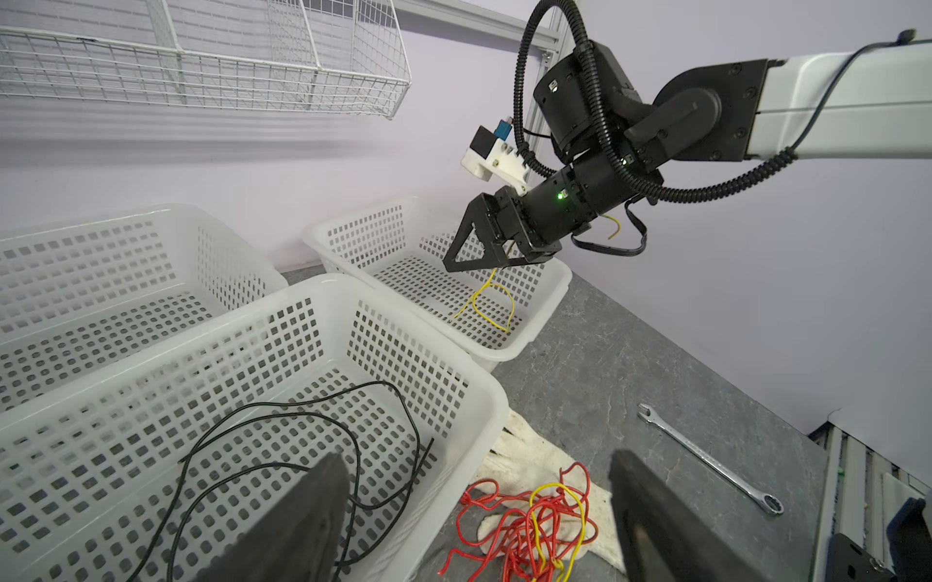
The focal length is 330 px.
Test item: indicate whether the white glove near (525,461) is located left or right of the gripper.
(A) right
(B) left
A
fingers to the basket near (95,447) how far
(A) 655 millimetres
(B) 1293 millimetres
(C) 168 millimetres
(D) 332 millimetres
D
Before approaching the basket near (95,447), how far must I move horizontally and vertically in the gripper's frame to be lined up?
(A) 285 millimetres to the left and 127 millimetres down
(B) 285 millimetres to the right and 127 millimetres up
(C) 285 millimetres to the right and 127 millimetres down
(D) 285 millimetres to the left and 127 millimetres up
A
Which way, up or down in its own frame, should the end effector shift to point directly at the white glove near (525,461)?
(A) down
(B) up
A
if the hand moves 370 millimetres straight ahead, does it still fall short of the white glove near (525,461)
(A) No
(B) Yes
A
